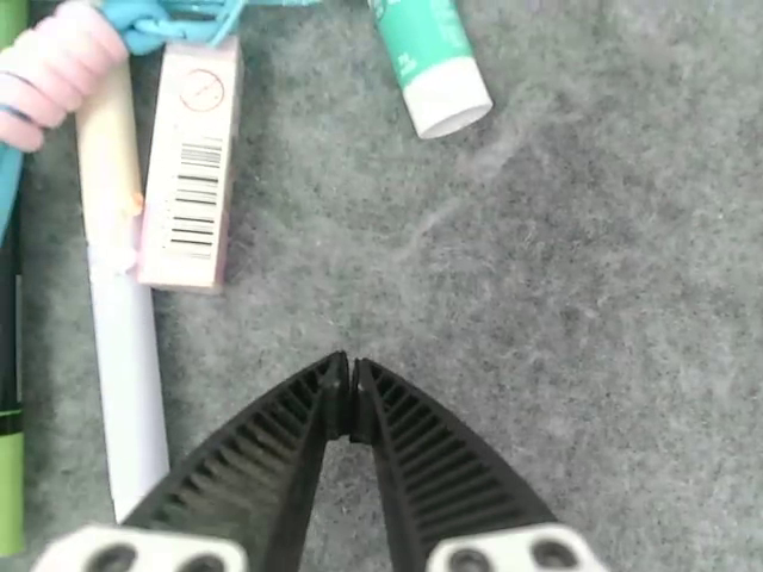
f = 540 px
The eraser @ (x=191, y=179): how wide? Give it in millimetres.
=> 20 mm.
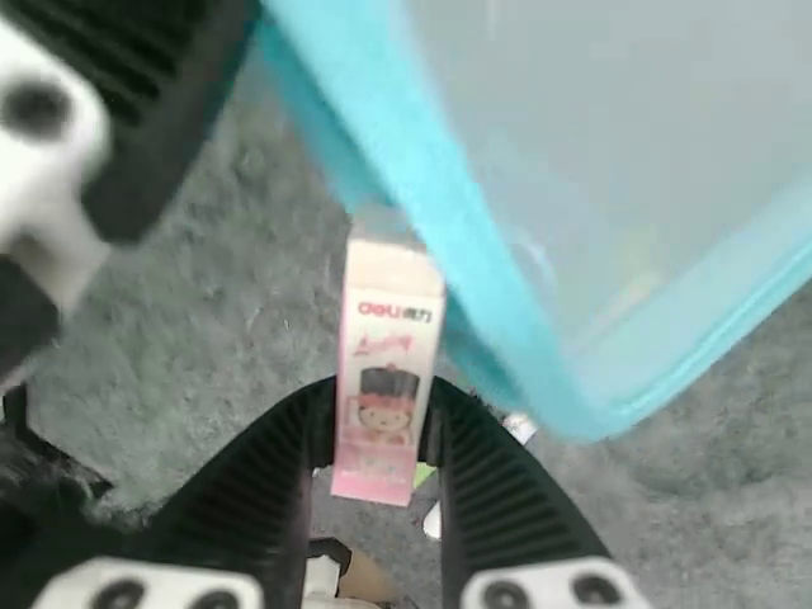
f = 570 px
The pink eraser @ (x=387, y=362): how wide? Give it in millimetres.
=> 18 mm.
